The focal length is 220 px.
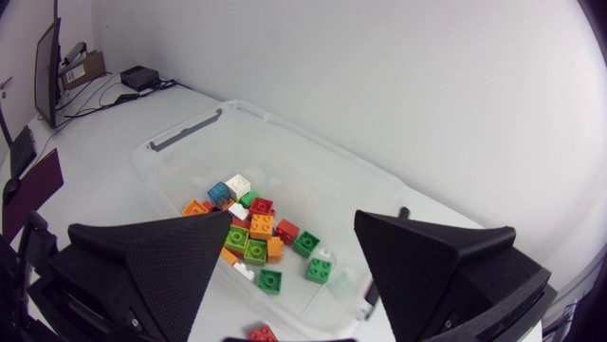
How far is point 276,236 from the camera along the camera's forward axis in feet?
1.075

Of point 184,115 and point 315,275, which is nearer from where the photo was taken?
point 315,275

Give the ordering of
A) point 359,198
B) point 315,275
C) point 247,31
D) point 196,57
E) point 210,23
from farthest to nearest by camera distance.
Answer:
point 196,57 > point 210,23 > point 247,31 > point 315,275 > point 359,198

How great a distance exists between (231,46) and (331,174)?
50.2 cm

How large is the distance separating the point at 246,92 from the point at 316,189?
44.1 centimetres

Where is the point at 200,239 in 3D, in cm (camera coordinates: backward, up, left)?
(-7.3, -3.0, 3.6)

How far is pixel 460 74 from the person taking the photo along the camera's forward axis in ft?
1.006

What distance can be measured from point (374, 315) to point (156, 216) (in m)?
0.404

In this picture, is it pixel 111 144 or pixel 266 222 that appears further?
pixel 111 144

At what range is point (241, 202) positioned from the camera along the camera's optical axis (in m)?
0.353

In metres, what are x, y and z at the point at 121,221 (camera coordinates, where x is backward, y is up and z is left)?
(-0.297, -0.116, 0.325)

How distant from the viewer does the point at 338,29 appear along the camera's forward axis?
1.289ft

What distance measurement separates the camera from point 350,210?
27.3 cm

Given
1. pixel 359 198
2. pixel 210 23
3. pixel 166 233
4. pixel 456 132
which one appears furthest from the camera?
pixel 210 23

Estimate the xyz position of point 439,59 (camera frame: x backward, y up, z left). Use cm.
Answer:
(-31.7, 19.6, -28.1)

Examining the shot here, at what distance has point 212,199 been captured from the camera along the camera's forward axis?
0.330m

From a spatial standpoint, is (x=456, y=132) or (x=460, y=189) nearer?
(x=456, y=132)

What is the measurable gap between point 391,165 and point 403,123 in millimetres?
117

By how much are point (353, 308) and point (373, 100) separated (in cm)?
41.9

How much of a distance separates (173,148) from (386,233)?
0.269 meters

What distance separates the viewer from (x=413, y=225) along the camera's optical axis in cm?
6.4

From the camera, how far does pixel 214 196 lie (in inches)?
12.73

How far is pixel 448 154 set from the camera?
0.404 meters
